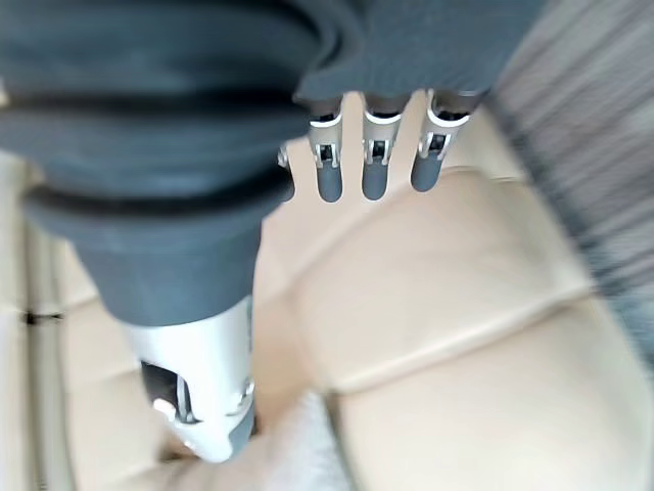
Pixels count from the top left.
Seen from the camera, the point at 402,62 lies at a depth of 6cm.
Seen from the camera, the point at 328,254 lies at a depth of 48cm.
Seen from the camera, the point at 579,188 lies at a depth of 55cm.
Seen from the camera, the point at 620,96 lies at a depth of 50cm.
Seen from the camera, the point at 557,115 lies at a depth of 57cm.
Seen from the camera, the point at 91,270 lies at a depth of 5cm.
